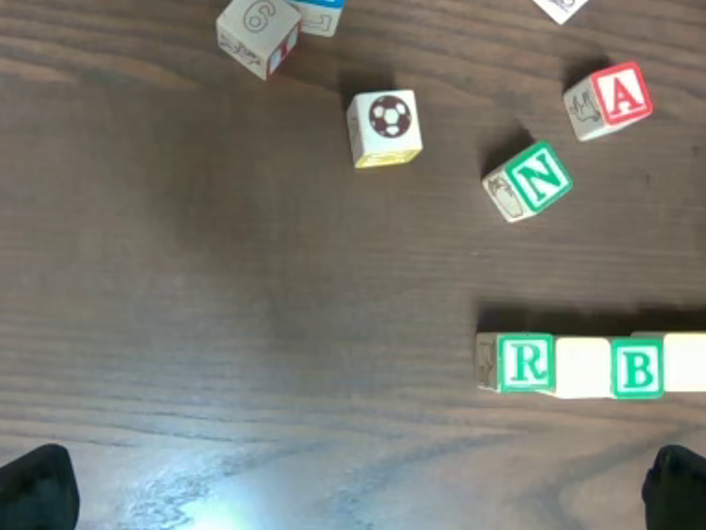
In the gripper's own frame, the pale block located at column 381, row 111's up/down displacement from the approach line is 1.3 centimeters up.
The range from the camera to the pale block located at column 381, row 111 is 29.4 centimeters.
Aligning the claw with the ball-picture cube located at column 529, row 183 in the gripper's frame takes 8.9 centimeters right and 2.2 centimeters down.
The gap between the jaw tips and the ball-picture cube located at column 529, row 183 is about 24.1 centimeters.
